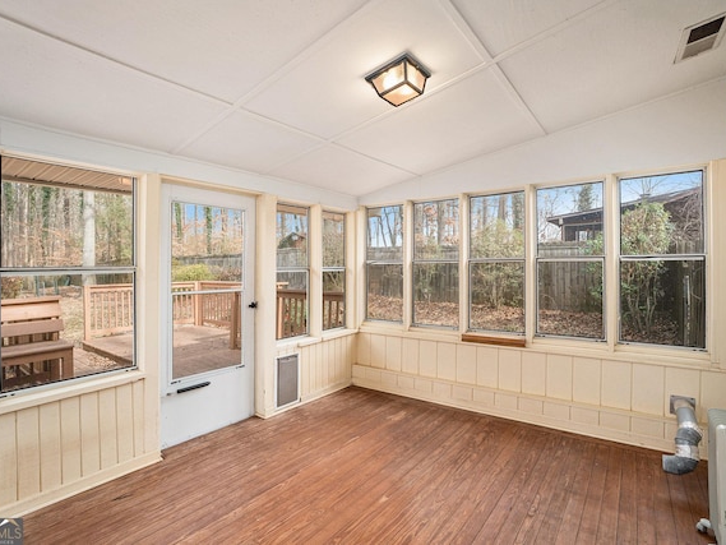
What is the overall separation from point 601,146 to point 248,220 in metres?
3.25

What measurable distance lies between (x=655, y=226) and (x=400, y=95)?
2.54 meters

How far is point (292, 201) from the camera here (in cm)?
385

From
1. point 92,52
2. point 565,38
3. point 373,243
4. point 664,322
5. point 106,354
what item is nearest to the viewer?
point 92,52

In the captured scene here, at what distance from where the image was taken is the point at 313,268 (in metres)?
4.17

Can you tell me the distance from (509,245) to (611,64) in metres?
1.78

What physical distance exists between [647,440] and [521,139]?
2781 millimetres

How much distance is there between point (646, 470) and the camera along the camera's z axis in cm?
274

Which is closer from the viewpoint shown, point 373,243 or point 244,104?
point 244,104

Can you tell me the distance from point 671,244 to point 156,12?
152 inches

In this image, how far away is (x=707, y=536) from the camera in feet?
6.81

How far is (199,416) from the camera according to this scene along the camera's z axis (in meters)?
3.16

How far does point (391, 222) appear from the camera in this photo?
4.58 meters

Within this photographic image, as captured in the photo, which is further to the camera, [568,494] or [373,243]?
[373,243]

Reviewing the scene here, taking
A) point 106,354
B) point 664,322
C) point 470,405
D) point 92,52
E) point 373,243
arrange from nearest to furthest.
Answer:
point 92,52
point 106,354
point 664,322
point 470,405
point 373,243

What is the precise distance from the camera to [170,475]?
2.56 meters

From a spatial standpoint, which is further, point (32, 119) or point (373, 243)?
point (373, 243)

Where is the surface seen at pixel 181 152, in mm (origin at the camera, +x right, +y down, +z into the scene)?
(-1406, -928, 2818)

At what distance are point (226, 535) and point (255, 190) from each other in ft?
8.74

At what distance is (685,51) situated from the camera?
2382mm

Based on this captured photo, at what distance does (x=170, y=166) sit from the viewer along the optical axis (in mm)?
2830

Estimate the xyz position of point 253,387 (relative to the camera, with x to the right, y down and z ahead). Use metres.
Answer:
(-1.09, 1.13, 3.61)

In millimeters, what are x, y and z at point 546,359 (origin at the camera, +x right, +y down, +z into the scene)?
(1723, 817, 3552)
